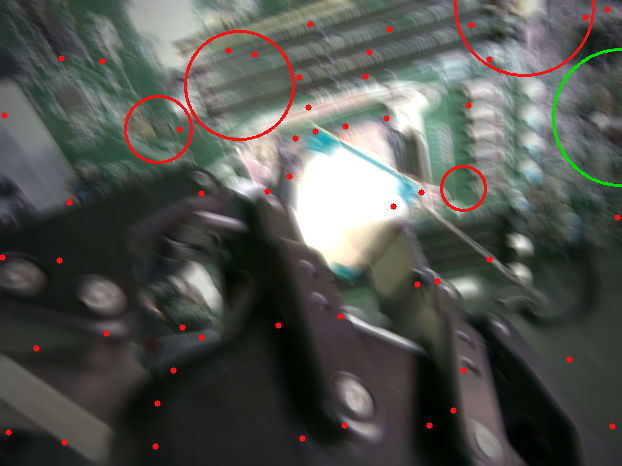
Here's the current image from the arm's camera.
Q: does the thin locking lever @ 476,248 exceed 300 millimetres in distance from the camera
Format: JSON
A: {"result": false}
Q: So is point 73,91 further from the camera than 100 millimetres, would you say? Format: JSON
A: {"result": true}
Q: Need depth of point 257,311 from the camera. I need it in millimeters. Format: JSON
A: {"result_mm": 93}
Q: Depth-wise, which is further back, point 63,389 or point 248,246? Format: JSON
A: {"result": "point 248,246"}
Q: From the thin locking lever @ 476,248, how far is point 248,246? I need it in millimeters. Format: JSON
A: {"result_mm": 149}
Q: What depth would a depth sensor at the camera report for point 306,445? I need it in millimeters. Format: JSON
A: {"result_mm": 59}
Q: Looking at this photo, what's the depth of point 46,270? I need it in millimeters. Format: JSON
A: {"result_mm": 61}
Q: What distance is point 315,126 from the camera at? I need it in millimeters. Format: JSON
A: {"result_mm": 190}
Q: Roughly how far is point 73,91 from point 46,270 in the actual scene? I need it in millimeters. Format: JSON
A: {"result_mm": 163}
